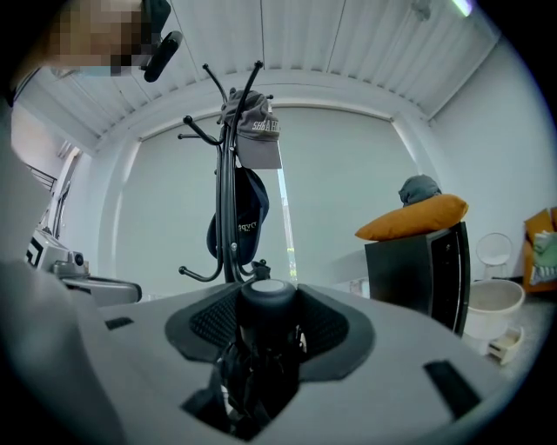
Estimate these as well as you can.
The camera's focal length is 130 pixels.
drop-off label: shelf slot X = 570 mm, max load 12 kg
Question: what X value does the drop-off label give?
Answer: 570 mm

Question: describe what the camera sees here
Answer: A wide-angle view of a white room with caps hanging on a dark coat rack, an orange cushion on top of a black box-like unit, and a gripper in the foreground.

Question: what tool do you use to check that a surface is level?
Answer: a spirit level

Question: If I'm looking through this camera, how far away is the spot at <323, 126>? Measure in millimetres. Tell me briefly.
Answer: Estimated at 1119 mm.

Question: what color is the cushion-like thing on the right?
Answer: It's orange.

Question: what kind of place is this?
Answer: indoor room with white walls

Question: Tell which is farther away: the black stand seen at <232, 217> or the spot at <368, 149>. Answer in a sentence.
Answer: That's the spot at <368, 149>.

